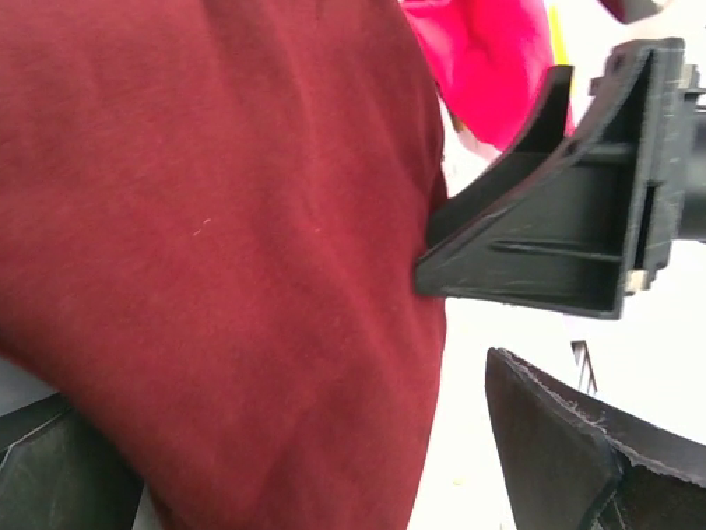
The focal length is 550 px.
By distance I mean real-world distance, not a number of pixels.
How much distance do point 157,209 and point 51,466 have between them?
0.057m

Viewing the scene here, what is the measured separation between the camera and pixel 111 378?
0.101 m

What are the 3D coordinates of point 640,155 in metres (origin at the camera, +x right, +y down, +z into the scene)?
(0.101, -0.038, 0.189)

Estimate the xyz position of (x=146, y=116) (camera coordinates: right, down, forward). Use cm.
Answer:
(-4.8, -3.4, 12.6)

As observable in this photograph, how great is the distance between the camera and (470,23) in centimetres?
37.8

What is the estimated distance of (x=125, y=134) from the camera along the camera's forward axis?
0.120 metres

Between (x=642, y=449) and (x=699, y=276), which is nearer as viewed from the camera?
(x=642, y=449)

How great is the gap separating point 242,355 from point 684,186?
0.612 feet

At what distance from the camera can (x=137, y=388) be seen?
104mm

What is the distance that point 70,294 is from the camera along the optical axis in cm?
9.8

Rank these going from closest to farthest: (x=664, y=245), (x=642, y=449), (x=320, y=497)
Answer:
(x=642, y=449)
(x=320, y=497)
(x=664, y=245)

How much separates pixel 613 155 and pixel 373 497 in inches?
5.67

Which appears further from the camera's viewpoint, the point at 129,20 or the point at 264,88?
the point at 264,88

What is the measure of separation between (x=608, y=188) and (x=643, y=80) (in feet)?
0.127

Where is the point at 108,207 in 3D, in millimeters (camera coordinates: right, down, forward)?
(-50, -12, 111)

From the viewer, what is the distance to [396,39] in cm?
26.0

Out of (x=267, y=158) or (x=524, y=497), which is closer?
(x=524, y=497)

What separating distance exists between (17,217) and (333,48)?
157 mm

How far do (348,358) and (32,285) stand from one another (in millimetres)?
100

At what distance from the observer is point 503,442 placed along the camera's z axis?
129 mm

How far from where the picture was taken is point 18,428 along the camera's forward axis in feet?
0.291

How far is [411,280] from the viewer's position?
0.730ft

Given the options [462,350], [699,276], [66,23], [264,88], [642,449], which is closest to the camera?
[642,449]
